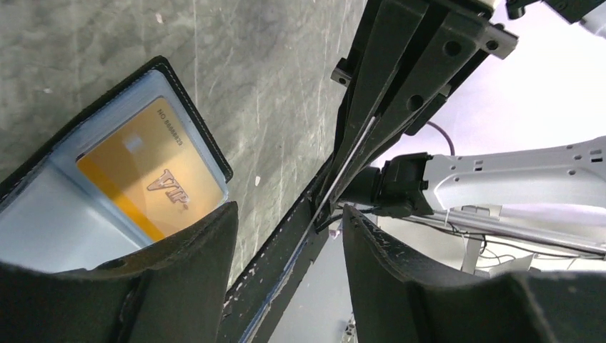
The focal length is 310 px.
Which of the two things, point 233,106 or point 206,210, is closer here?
point 206,210

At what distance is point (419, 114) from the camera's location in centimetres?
21.4

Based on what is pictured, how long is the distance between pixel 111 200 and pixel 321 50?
0.316 metres

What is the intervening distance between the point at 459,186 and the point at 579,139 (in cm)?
37.8

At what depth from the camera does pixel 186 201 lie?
0.193 m

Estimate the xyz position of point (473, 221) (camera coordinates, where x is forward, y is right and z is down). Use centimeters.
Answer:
(75.3, 42.1, 11.9)

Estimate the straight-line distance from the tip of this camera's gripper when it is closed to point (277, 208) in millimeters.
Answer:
198

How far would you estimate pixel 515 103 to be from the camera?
58.1 cm

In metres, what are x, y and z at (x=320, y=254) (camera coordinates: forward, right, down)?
(0.493, 0.029, 0.130)

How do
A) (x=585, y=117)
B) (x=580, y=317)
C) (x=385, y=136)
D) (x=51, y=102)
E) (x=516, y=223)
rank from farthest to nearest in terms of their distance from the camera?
(x=516, y=223) → (x=585, y=117) → (x=385, y=136) → (x=51, y=102) → (x=580, y=317)

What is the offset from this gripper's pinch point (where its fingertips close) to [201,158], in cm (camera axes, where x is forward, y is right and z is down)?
(4.7, -5.8, -2.7)

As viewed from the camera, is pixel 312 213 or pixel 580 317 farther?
pixel 312 213

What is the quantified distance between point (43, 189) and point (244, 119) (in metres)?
0.158

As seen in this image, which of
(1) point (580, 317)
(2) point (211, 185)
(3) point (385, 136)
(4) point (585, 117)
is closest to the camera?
(1) point (580, 317)

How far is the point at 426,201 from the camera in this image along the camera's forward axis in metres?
0.410

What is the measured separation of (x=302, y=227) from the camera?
41.5 cm

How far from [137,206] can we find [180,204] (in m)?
0.028

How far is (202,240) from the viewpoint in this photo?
9.6cm

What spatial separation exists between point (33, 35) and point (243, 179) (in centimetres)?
17.4

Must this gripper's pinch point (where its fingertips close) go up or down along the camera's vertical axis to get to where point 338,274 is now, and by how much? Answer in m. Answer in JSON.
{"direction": "down", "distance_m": 0.186}

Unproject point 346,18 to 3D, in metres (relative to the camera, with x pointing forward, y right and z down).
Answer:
(0.449, 0.064, -0.227)

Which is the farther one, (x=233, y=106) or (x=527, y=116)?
(x=527, y=116)

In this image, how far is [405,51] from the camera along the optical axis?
0.164m

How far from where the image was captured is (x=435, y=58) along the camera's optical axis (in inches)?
6.08

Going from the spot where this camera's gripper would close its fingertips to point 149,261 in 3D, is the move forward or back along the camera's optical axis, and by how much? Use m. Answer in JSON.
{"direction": "back", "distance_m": 0.071}

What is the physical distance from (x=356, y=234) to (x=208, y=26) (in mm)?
183

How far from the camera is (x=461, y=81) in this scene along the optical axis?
0.189 meters
